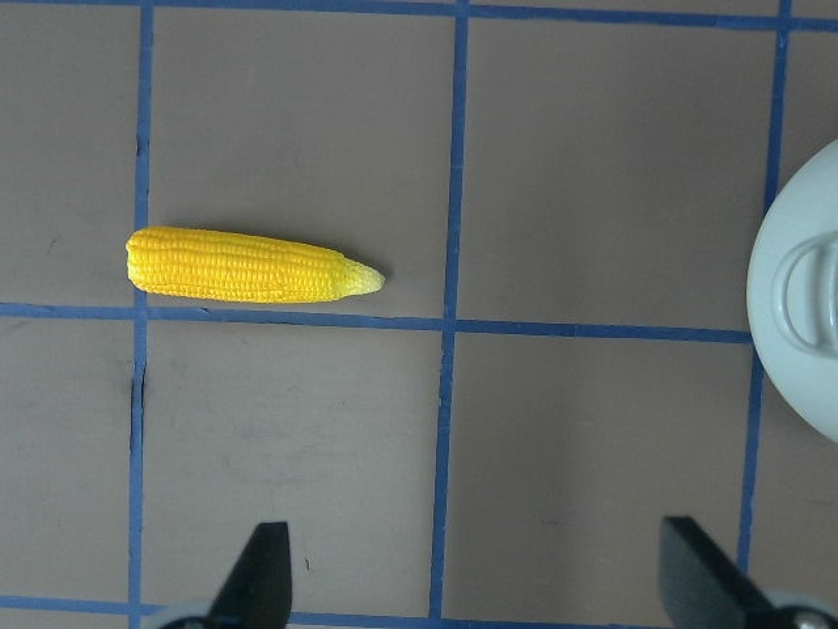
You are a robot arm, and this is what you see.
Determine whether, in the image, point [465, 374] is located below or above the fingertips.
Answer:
above
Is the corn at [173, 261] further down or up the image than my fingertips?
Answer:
up
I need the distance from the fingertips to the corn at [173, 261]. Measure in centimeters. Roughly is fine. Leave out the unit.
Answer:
34
